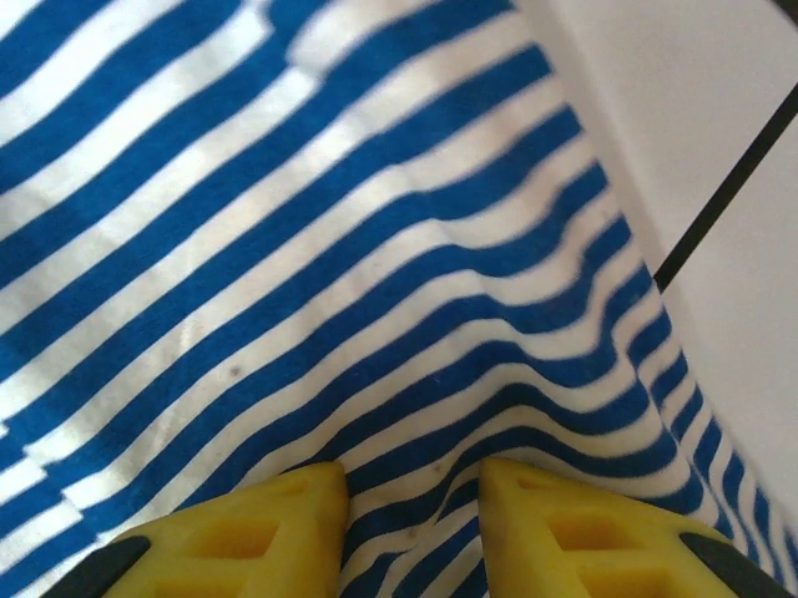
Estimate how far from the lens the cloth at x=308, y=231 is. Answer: 3.2 inches
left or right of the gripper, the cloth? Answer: left
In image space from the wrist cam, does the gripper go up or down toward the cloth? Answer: up
